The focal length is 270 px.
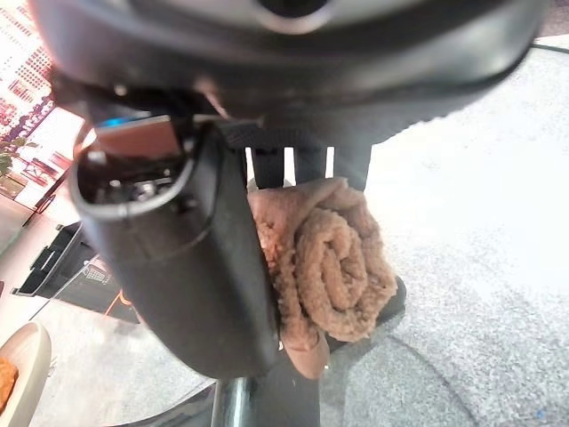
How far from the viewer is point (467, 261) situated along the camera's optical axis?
45.9 centimetres

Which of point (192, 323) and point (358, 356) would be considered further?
point (358, 356)

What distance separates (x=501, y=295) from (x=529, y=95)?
461 mm

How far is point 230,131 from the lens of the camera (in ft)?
0.221

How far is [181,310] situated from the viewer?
0.228ft

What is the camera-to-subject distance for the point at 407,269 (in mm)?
499

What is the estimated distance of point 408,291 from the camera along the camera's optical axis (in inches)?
18.77

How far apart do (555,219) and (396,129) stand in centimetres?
54.8

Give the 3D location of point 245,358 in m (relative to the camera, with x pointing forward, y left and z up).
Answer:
(0.084, 0.012, -0.043)

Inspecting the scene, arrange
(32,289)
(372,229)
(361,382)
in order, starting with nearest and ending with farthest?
(372,229) < (361,382) < (32,289)

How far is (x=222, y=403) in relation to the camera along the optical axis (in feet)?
0.545

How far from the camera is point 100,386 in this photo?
2.917 feet

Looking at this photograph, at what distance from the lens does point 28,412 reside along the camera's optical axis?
289 millimetres

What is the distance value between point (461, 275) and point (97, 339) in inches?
49.00

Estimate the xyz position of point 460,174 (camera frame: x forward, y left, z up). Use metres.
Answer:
(0.564, -0.370, 0.097)

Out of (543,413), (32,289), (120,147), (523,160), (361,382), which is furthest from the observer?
(32,289)

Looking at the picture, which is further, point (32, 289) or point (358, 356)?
point (32, 289)

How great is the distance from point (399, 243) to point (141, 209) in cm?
55.1

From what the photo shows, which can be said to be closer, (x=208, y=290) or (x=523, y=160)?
(x=208, y=290)

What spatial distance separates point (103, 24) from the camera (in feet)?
0.137

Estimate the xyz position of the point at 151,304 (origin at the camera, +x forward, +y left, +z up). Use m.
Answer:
(0.067, 0.033, -0.021)

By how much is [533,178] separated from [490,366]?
34.4 cm

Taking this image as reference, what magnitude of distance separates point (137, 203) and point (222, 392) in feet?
0.524
